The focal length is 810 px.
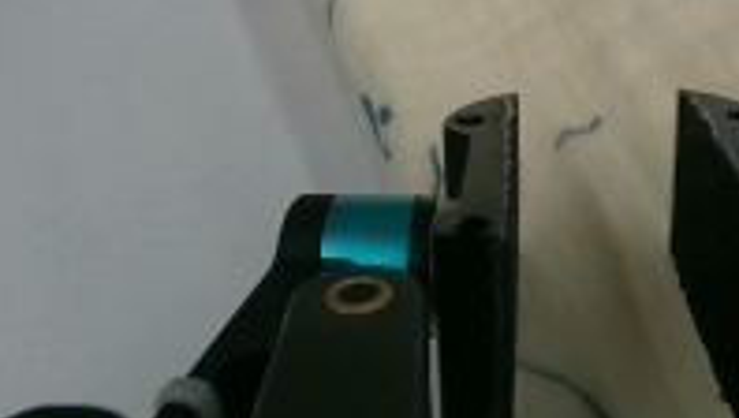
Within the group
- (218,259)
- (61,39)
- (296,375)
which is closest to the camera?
(296,375)

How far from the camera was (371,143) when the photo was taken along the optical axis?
5.89 inches

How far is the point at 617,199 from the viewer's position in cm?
10.0

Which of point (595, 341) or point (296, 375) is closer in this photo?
point (296, 375)

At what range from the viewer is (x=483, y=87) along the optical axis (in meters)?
0.12

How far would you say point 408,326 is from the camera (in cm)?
6.3

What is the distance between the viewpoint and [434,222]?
7.2 centimetres

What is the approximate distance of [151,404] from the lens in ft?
0.46

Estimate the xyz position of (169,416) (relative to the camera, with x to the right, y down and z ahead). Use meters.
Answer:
(-0.014, 0.015, 0.063)

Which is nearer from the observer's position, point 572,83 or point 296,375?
point 296,375

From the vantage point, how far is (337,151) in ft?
0.50

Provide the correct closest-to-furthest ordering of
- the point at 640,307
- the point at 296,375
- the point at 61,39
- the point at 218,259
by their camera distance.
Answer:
the point at 296,375 → the point at 640,307 → the point at 218,259 → the point at 61,39

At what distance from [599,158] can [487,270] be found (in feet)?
0.14

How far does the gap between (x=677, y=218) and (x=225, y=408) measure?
54 millimetres

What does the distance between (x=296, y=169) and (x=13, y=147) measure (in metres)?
0.06

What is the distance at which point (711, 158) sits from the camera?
0.08m

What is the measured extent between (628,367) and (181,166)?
0.322 feet

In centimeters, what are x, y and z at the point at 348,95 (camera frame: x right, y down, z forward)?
(-0.3, -2.2, 15.6)

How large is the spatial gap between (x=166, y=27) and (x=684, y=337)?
0.13 metres

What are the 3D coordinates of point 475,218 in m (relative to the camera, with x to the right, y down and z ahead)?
(0.009, 0.001, 0.071)

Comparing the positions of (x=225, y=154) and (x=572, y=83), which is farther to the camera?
(x=225, y=154)

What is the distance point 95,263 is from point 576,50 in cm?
9.4

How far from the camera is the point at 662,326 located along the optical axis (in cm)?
9.2
